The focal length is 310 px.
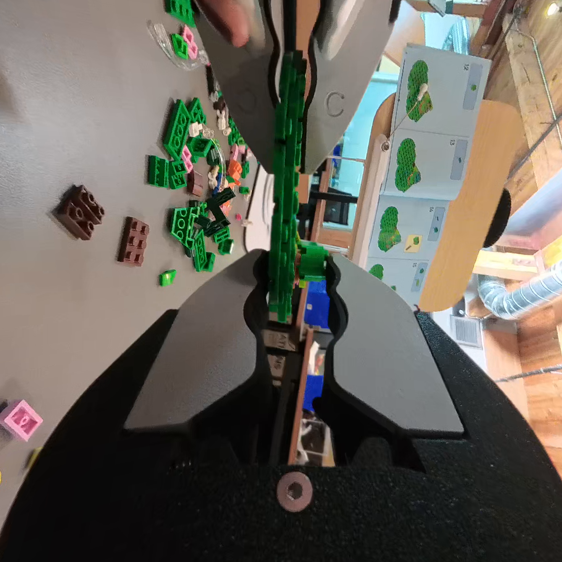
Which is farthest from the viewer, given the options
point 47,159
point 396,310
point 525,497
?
point 47,159

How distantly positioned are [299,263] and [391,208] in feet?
1.257

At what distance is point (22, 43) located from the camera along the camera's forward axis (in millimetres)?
101

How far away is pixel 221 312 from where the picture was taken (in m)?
0.093

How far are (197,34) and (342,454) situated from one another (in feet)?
5.449

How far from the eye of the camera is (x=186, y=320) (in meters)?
0.090

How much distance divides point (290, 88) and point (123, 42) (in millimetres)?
97

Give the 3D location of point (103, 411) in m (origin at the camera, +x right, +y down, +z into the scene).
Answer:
(-0.037, 0.027, 0.067)

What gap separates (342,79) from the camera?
0.105 metres

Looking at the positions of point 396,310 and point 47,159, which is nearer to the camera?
point 396,310

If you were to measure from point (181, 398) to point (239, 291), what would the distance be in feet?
0.133

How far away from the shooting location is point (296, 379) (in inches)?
67.10

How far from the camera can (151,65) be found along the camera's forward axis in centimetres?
16.5

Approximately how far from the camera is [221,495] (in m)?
0.049

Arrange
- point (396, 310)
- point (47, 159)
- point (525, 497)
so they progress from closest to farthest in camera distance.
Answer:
point (525, 497), point (396, 310), point (47, 159)

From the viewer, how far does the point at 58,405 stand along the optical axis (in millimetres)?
140

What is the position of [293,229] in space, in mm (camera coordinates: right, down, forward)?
(5, -18, 105)

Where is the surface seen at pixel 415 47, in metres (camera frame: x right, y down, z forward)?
(0.176, -0.300, 0.385)

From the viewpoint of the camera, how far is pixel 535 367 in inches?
133.28

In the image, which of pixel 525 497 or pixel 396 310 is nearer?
pixel 525 497

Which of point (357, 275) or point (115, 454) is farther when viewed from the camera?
point (357, 275)

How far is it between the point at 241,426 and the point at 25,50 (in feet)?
0.434

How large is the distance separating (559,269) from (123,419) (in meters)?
3.073
